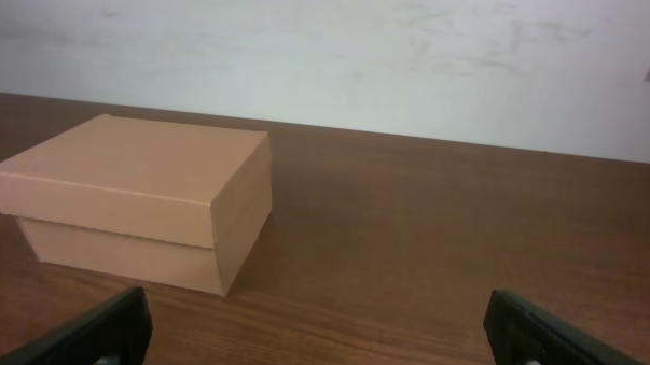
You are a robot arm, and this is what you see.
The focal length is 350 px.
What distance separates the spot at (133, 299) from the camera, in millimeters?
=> 86mm
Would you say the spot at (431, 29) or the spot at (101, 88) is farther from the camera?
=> The spot at (101, 88)
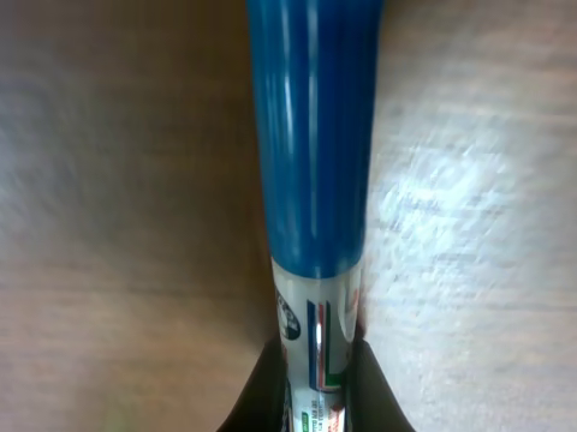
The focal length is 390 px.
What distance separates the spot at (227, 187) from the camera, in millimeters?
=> 68mm
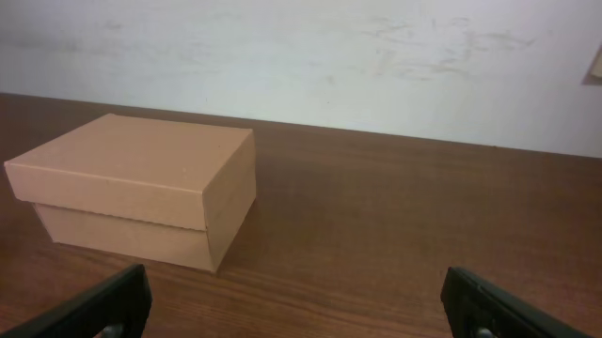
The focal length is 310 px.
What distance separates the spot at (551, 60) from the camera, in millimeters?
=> 492mm
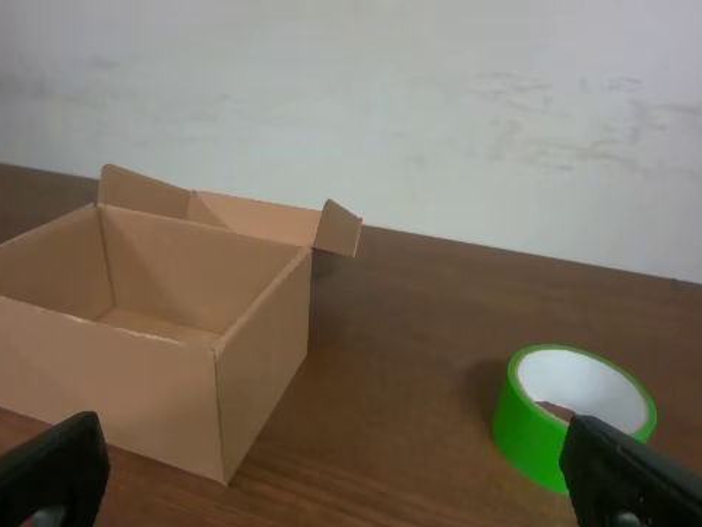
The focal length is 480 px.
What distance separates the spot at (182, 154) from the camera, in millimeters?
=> 679mm
